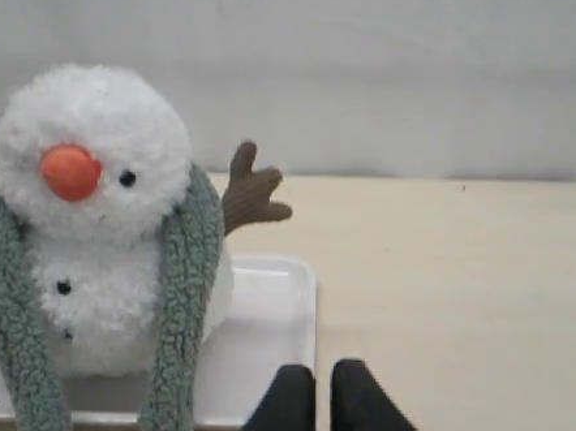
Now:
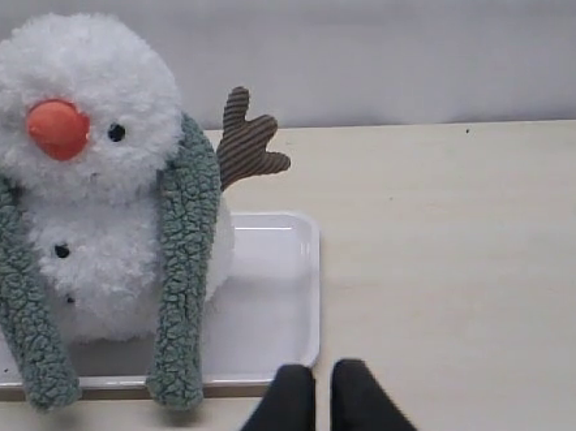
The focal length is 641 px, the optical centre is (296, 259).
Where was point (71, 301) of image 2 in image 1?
[69, 337]
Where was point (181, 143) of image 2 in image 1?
[188, 191]
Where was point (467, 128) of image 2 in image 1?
[463, 185]
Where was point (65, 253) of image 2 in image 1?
[67, 290]
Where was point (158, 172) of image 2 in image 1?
[164, 217]
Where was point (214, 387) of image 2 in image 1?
[206, 428]
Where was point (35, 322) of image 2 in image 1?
[33, 356]
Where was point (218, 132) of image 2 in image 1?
[222, 178]
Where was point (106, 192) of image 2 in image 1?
[112, 233]
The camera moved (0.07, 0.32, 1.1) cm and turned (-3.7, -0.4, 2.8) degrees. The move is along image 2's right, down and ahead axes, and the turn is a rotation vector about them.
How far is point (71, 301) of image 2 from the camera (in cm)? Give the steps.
Same point in image 1: (69, 337)
Lens distortion: small
Corrected for the turn = (69, 337) rotated by (3.7, 0.4, -2.8) degrees = (78, 306)
Shift in x = 78 - 71 = 7 px, too small to triangulate
Depth by eye ≈ 35.3 cm
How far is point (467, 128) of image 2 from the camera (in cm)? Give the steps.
Same point in image 1: (463, 185)
Lens distortion: small
Corrected for the turn = (463, 185) rotated by (3.7, 0.4, -2.8) degrees = (465, 134)
Shift in y = 134 - 128 = 6 px, too small to triangulate
Depth by eye ≈ 68.9 cm
